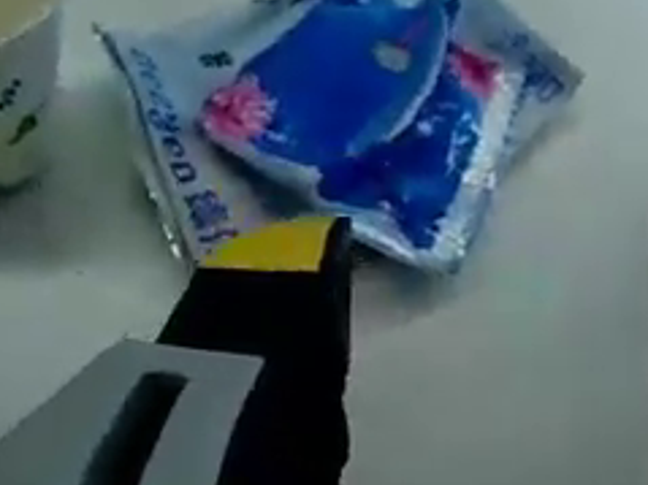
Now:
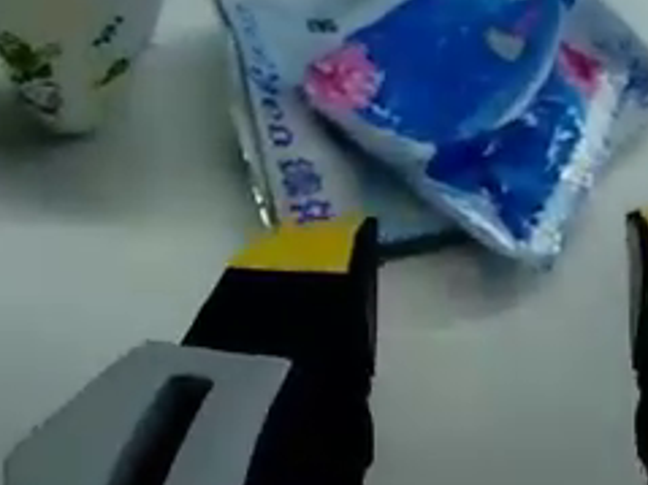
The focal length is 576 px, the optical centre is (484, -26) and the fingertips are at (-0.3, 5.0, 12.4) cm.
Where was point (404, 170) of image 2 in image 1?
[300, 193]
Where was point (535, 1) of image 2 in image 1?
[422, 10]
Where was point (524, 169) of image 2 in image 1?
[424, 177]
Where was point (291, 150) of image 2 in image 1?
[196, 184]
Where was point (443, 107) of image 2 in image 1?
[336, 126]
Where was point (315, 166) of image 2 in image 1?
[220, 197]
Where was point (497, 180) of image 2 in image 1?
[397, 191]
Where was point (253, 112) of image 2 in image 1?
[155, 153]
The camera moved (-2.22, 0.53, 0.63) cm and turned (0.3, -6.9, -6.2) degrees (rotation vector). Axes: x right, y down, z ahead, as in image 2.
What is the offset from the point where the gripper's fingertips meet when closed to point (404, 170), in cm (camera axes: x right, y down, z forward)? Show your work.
Match in image 1: (300, 193)
Lens distortion: too large to triangulate
Depth by eye ~ 17.3 cm
Right of the camera ~ -2.5 cm
Down from the camera ~ 6.2 cm
Offset = (right, down, depth) - fingertips = (-2.5, 6.2, 17.3) - (-0.3, 5.0, 12.4) = (-2.2, 1.2, 4.9) cm
Between the fingers? no
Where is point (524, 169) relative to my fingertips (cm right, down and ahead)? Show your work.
Match in image 1: (424, 177)
Lens distortion: too large to triangulate
Depth by eye ~ 20.5 cm
Right of the camera ~ 1.5 cm
Down from the camera ~ 7.2 cm
Offset = (right, down, depth) - fingertips = (1.5, 7.2, 20.5) - (-0.3, 5.0, 12.4) = (1.8, 2.2, 8.1) cm
Between the fingers? no
